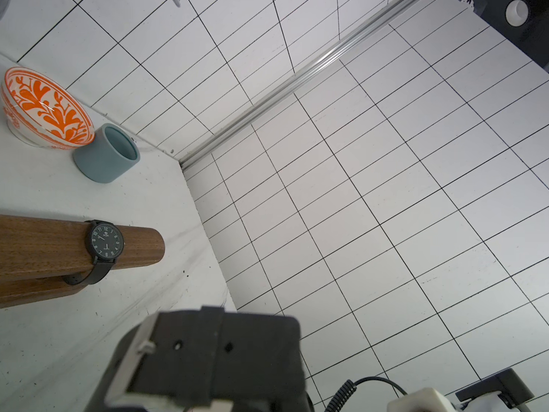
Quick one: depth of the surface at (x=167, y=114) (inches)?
26.6 in
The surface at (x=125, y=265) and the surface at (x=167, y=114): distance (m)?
0.494 m
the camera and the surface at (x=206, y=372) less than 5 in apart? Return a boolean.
true
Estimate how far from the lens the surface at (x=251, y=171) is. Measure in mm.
802 mm
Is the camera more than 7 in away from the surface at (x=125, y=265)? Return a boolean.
true
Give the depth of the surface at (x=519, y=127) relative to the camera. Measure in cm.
62.4 cm
